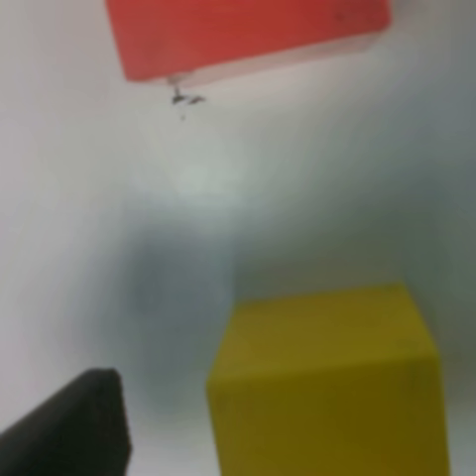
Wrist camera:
> If the image were flipped top-to-bottom, would the yellow block near (322, 381) lie to the right or left of the red block near (249, 34)?
right
> From the camera's view, to catch the yellow block near (322, 381) before it topples sideways into the red block near (249, 34), put the support on its left or right side?
left
